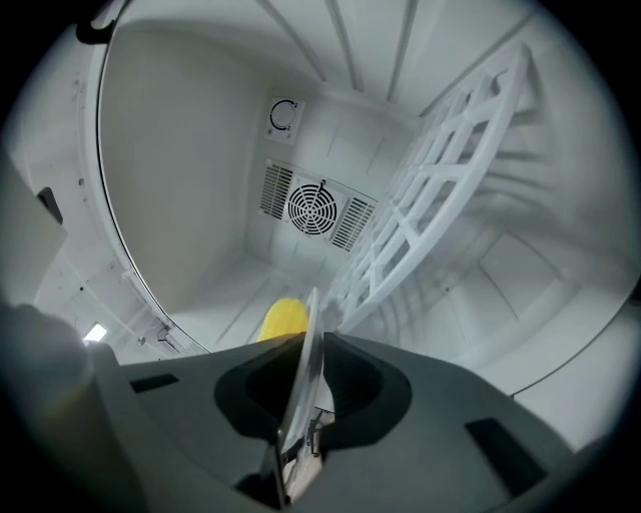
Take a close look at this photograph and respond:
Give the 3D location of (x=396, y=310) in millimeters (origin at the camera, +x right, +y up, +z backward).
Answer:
(173, -111, -293)

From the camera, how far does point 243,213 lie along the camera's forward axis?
278 millimetres

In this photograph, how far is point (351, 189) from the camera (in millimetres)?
207

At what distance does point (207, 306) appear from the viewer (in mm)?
232

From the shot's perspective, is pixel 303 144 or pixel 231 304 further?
pixel 231 304

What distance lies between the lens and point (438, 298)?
210mm

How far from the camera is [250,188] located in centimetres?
24.7

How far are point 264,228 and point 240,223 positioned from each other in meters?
0.05

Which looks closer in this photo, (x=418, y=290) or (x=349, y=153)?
(x=349, y=153)

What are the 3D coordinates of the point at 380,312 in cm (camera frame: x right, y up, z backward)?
(14.5, -12.1, -31.4)

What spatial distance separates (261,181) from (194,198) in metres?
0.11

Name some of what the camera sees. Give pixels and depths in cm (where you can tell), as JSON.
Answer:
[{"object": "white wire shelf", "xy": [431, 190]}, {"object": "round fan vent", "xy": [315, 208], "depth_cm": 23.2}]

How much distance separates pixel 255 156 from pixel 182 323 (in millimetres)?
305

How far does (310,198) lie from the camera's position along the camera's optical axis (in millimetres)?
226

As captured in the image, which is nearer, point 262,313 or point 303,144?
point 303,144

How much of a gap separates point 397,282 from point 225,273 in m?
0.32

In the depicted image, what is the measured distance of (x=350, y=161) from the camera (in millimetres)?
186

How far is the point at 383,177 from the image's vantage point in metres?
0.18
